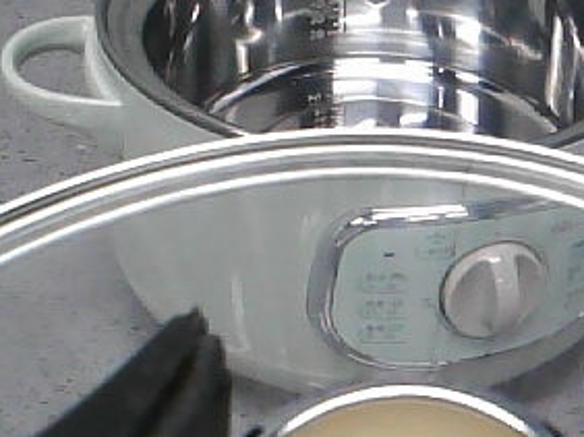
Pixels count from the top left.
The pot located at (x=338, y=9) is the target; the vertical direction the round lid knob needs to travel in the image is up.
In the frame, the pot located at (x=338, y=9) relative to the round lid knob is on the left.
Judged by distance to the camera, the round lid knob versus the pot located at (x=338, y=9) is closer.
